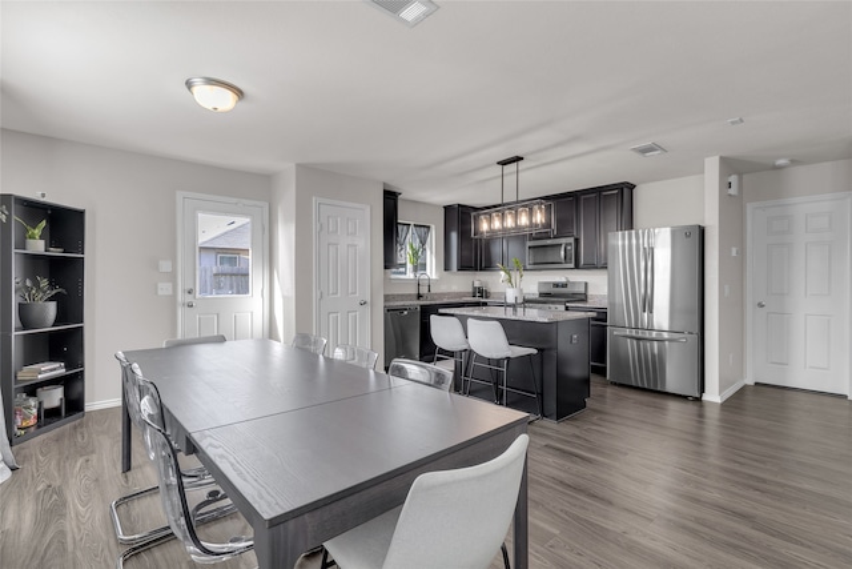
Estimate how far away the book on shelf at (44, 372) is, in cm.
330.0
